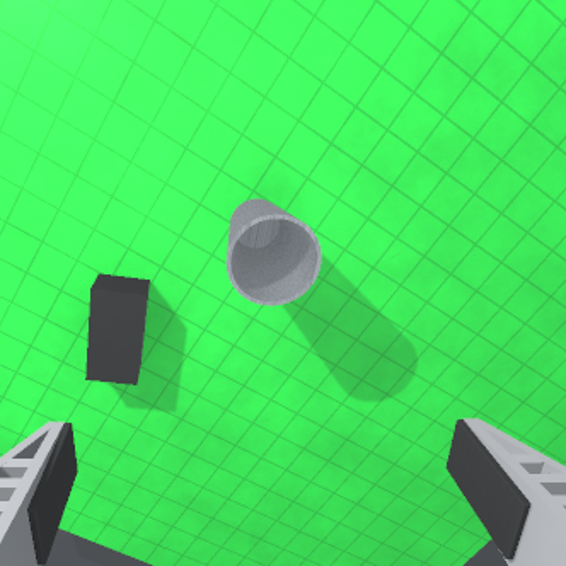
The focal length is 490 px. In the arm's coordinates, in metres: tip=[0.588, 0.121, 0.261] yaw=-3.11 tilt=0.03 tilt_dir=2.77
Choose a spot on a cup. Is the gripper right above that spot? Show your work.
Cup: at (270, 254)
Going straight down, the gripper lands at: (213, 203)
Offset right in the picture ≈ 0.047 m
Offset up in the picture ≈ -0.038 m
Picture right, in the arm's axes = (cos(yaw), sin(yaw)) = (cos(-3.11), sin(-3.11)) = (-1.000, -0.032)
Picture up, in the arm's axes = (-sin(yaw), cos(yaw)) = (0.032, -1.000)
Move = offset right × picture right + offset up × picture up = 0.047 × (-1.000, -0.032) + (-0.038) × (0.032, -1.000) = (-0.048, 0.036) m
Goal = tip + move = (0.588, 0.121) + (-0.048, 0.036) = (0.540, 0.157) m
Distance to move = √((-0.048)² + 0.036²) = 0.060 m
Lined up (within 0.02 m)? 0.060 ≥ 0.02, so no
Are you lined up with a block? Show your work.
Block: at (116, 328)
Going straight down, the gripper lands at: (213, 203)
Offset right in the picture ≈ -0.085 m
Offset up in the picture ≈ -0.099 m
Picture right, in the arm's axes = (cos(yaw), sin(yaw)) = (cos(-3.11), sin(-3.11)) = (-1.000, -0.032)
Picture up, in the arm's axes = (-sin(yaw), cos(yaw)) = (0.032, -1.000)
Move = offset right × picture right + offset up × picture up = -0.085 × (-1.000, -0.032) + (-0.099) × (0.032, -1.000) = (0.082, 0.102) m
Goal = tip + move = (0.588, 0.121) + (0.082, 0.102) = (0.670, 0.223) m
Distance to move = √(0.082² + 0.102²) = 0.131 m
Lined up (within 0.02 m)? 0.131 ≥ 0.02, so no
